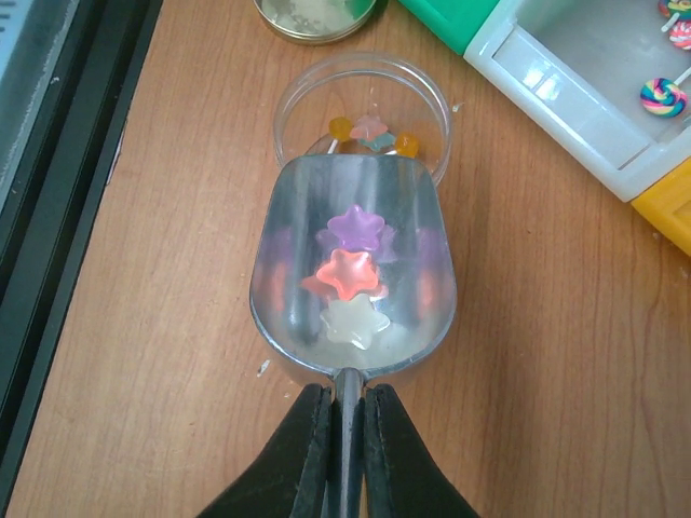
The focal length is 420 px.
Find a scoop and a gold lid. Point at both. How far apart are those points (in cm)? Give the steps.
Scoop: pixel (351, 270), depth ~ 12.6 cm
Gold lid: pixel (316, 16), depth ~ 27.5 cm
Difference in the image plane ~ 16.3 cm
Depth difference = 27.5 - 12.6 = 14.9 cm
Straight-line distance = sqrt(difference in the image plane**2 + depth difference**2) = sqrt(16.3**2 + 14.9**2) = 22.1 cm
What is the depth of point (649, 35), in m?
0.268
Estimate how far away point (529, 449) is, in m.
0.215
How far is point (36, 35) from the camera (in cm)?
28.2
